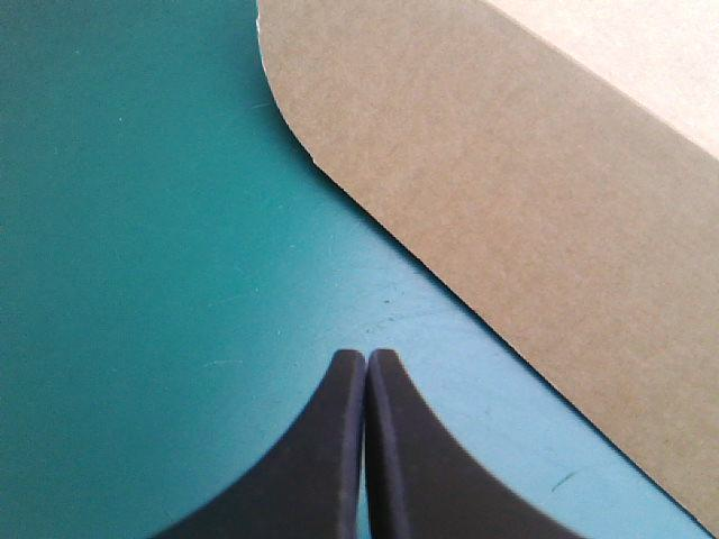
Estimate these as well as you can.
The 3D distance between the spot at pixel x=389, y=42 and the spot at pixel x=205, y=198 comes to 0.11 metres.
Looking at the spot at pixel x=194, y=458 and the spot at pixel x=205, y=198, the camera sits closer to the spot at pixel x=194, y=458.
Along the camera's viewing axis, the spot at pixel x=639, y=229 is 0.20 metres out.
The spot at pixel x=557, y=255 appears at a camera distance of 0.22 metres.
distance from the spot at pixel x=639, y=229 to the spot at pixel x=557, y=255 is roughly 0.03 metres
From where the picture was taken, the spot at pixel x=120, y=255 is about 0.26 metres away.
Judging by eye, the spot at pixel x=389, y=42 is 0.24 metres from the camera.
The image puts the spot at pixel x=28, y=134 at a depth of 0.30 metres.
